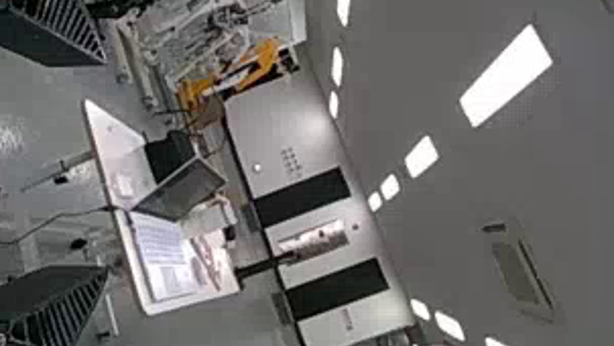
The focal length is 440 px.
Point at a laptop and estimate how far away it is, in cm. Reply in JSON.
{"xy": [169, 261], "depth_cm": 130.4}
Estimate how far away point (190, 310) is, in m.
3.685
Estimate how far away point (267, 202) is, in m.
8.770
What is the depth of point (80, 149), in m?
2.778
